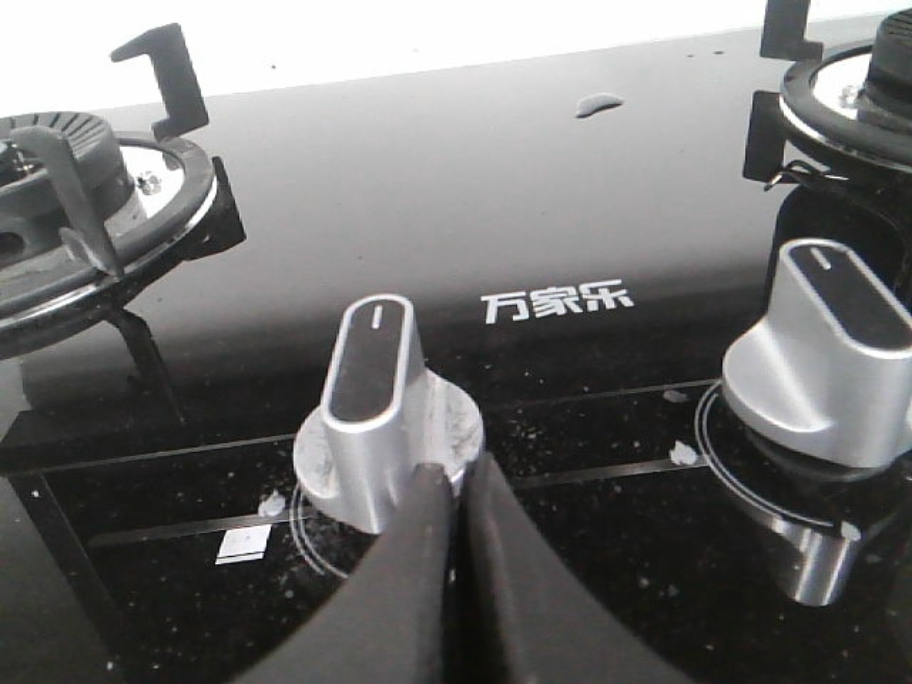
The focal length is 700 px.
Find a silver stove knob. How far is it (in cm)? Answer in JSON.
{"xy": [818, 376], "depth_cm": 14.0}
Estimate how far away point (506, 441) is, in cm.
17.4
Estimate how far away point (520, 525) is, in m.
0.09
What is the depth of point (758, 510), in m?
0.15
